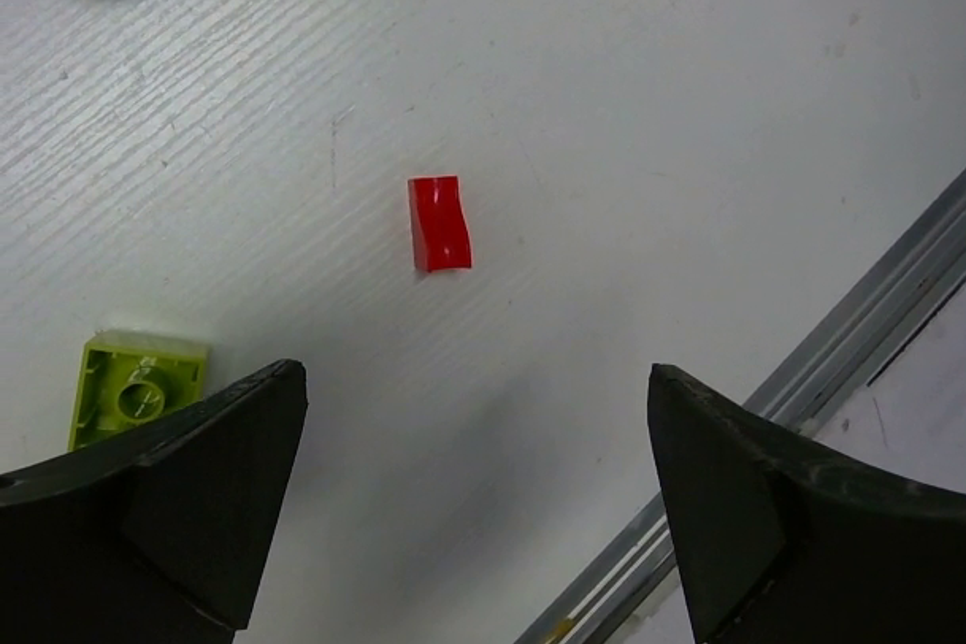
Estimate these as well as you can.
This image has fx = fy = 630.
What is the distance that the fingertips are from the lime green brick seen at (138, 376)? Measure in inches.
4.1 inches
